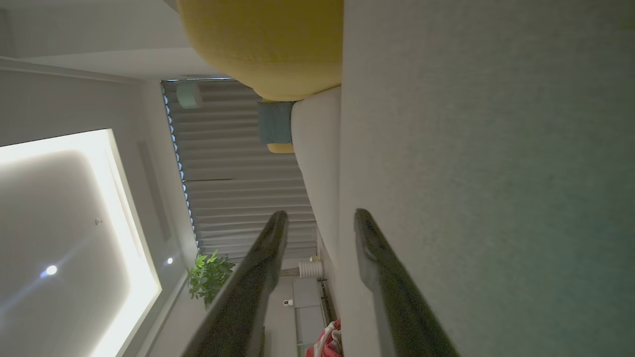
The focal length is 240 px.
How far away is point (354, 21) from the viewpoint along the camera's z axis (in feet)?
0.94

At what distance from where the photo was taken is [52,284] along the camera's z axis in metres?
2.01

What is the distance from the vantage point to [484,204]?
0.396 ft

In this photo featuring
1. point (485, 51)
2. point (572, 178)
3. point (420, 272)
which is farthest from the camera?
point (420, 272)

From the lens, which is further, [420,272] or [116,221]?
[116,221]

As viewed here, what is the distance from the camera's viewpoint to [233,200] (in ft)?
13.33

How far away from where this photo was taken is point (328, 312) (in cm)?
332.0

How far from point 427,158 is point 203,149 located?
4.09 m

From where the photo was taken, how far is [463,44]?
0.12m

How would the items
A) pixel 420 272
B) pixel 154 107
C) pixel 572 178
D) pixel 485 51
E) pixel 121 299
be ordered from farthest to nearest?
pixel 154 107 > pixel 121 299 > pixel 420 272 > pixel 485 51 > pixel 572 178

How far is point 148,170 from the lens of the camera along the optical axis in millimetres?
3460

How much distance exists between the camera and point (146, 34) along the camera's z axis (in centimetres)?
153.0

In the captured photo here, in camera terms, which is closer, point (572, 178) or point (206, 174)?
point (572, 178)

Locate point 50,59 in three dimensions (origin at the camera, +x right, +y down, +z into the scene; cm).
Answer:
(-191.7, -99.7, 162.7)

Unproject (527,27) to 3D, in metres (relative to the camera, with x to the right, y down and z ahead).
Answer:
(0.081, -0.066, 0.090)

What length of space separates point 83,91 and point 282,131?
6.619ft

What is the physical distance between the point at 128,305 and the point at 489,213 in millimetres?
3889

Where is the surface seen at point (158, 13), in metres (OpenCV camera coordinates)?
(-1.009, -1.175, 1.494)

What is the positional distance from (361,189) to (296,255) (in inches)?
174.46

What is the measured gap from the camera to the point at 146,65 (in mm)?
2145

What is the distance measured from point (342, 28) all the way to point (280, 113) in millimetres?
2395

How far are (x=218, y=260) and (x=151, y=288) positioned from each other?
898 mm

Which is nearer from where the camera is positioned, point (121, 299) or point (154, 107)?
point (121, 299)
